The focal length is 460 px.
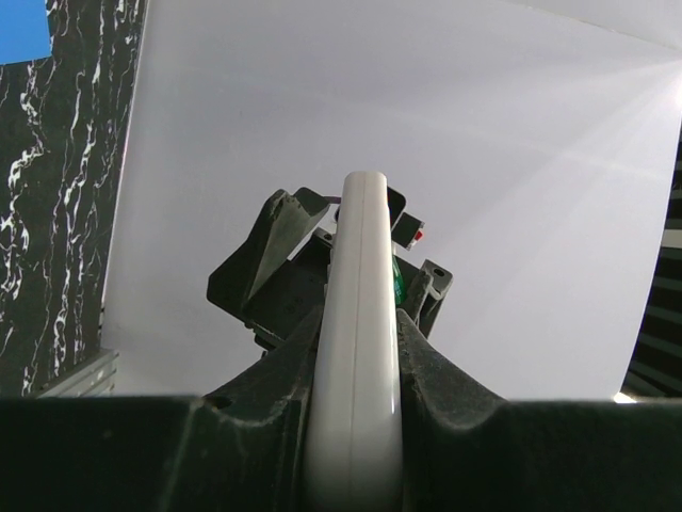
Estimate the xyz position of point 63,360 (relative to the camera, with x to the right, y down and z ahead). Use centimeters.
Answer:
(-38.1, 14.3, 64.9)

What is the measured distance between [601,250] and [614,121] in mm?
236

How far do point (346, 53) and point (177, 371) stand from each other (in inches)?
24.83

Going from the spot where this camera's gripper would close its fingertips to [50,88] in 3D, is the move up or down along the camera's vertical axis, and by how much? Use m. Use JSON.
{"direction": "up", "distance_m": 0.201}

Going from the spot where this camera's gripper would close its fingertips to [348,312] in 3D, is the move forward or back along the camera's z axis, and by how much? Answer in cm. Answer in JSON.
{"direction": "back", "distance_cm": 5.0}

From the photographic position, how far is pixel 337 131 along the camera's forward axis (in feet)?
2.64

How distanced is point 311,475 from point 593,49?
0.95 meters

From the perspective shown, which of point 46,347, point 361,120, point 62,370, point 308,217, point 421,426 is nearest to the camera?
point 421,426

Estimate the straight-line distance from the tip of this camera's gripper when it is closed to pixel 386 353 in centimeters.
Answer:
6.1

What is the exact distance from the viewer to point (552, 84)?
800 millimetres

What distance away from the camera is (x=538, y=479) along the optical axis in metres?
0.03

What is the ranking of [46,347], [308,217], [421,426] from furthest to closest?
[46,347], [308,217], [421,426]

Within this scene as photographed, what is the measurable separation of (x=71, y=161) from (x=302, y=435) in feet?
2.01

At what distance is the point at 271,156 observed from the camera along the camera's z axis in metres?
0.81

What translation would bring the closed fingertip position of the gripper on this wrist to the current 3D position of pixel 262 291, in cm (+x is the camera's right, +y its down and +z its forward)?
(-4.8, 0.0, 10.3)

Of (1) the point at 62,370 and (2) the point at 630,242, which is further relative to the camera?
(2) the point at 630,242

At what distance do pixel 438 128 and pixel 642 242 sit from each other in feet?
1.43

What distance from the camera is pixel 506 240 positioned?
816mm

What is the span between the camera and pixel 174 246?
31.86 inches

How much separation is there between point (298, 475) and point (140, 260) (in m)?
0.81

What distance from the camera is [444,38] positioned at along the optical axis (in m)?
0.80

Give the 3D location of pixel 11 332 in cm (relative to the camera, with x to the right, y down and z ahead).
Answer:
(-36.1, 8.4, 52.1)

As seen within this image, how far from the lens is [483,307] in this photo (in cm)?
82.6

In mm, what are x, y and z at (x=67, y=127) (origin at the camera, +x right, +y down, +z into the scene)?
(-321, -151, 558)

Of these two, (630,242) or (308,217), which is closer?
(308,217)

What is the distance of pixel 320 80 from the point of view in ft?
2.62
